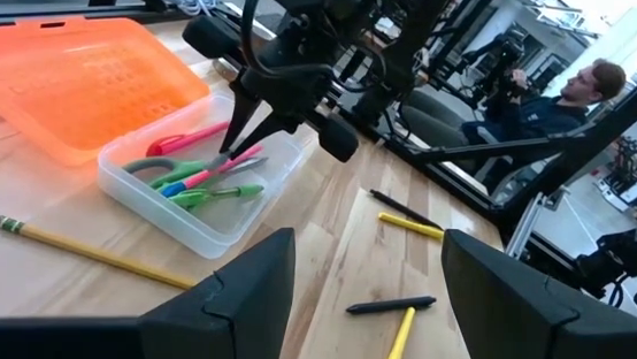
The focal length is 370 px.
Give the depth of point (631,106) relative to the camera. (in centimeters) Roughly 59 centimeters.
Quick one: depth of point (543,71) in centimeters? Roughly 469 centimeters.
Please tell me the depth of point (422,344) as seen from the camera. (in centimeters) Roughly 39 centimeters.
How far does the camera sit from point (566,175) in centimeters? Roughly 67 centimeters.
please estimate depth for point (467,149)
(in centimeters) Roughly 71 centimeters.
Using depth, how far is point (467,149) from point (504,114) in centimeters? Roughly 136 centimeters.
